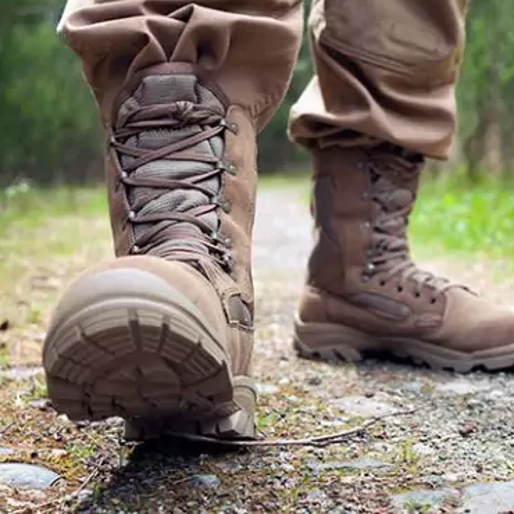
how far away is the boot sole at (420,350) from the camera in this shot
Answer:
It's 139.9 cm away.
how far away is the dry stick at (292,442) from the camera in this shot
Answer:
It's 108.6 cm away.
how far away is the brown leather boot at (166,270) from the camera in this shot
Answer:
It's 97.0 cm away.
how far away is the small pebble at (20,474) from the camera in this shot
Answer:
It's 102.8 cm away.
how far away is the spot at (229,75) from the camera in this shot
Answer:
It's 114.2 cm away.
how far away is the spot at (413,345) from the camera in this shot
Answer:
It's 140.2 cm away.
